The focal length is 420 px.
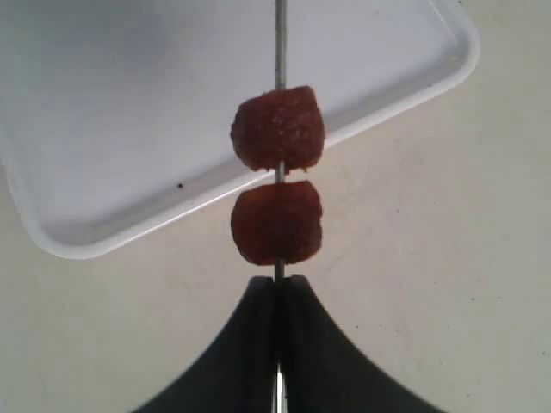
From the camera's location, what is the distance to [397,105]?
22.9cm

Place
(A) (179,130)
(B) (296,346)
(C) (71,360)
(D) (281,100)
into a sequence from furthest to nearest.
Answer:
(A) (179,130), (C) (71,360), (D) (281,100), (B) (296,346)

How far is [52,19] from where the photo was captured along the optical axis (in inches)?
9.60

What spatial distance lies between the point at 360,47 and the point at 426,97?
4.7cm

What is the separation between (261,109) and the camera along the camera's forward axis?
106 mm

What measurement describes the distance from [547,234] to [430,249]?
6.0 cm

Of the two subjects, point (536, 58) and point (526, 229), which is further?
point (536, 58)

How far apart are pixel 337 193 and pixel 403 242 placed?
4.1cm

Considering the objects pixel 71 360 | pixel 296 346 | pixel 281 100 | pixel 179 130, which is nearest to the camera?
pixel 296 346

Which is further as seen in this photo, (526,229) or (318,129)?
(526,229)

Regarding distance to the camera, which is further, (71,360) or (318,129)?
(71,360)

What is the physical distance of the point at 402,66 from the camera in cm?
24.0

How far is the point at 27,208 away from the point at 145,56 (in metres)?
0.101

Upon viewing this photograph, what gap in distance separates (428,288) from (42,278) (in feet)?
0.620

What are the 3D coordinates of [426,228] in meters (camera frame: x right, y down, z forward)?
(0.078, 0.020, 0.218)

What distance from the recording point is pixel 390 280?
0.691 feet

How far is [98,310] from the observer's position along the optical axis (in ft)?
0.675

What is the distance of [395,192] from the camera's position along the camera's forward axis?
0.222 meters

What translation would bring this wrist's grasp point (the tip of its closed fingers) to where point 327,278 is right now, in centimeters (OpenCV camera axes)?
(2.5, 1.1, 9.0)

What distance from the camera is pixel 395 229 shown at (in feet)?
0.713

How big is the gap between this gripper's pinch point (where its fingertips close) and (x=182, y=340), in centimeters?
10.1

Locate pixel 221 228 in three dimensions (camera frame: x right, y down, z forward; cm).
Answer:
(-2.7, 2.0, 21.6)

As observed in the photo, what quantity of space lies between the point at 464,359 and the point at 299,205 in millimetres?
149

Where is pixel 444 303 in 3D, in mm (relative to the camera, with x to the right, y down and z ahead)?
(83, 56, 208)

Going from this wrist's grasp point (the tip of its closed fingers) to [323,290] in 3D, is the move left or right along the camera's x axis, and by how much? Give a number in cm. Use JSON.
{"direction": "right", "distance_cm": 2.3}

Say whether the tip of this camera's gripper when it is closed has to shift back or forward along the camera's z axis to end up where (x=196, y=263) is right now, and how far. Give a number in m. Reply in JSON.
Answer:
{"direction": "forward", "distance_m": 0.091}

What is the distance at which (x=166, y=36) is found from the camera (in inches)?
9.50
